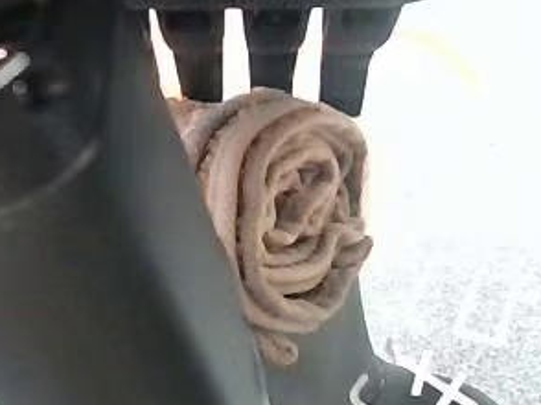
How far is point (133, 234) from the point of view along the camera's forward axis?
7.0 cm

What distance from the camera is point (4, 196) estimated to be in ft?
0.190

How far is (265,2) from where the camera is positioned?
0.074m

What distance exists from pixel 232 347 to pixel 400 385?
78 mm

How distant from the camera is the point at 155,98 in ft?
0.245

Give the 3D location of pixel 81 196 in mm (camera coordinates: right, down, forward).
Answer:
(-22, -1, 63)

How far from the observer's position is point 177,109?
10.6 cm

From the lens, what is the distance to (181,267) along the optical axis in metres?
0.078

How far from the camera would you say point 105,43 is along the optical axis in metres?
0.064

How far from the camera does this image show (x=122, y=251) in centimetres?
7.0

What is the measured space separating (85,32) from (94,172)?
0.053ft

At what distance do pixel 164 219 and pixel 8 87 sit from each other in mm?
28

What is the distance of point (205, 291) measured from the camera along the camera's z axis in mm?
84

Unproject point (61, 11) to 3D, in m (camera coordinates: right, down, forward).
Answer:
(-0.023, -0.021, 0.058)

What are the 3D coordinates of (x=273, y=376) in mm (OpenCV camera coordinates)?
(0, 43, 144)
